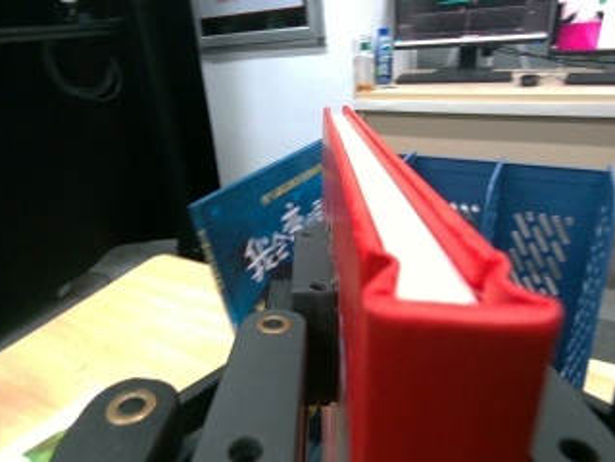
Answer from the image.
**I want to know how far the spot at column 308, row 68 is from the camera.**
63.8in

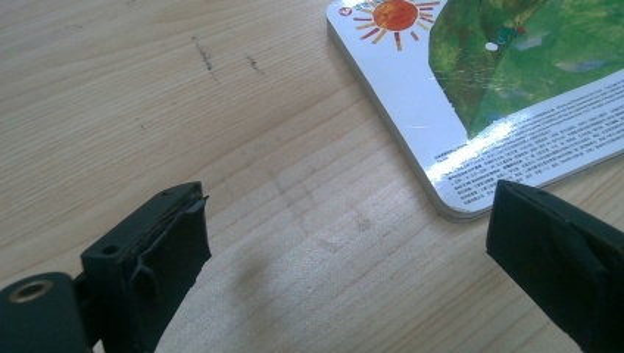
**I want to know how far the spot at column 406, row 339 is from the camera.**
4.2in

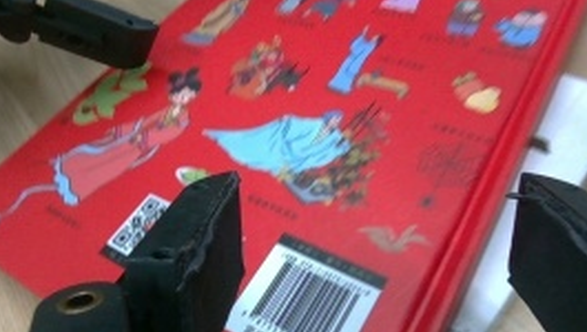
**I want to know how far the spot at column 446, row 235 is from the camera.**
5.1in

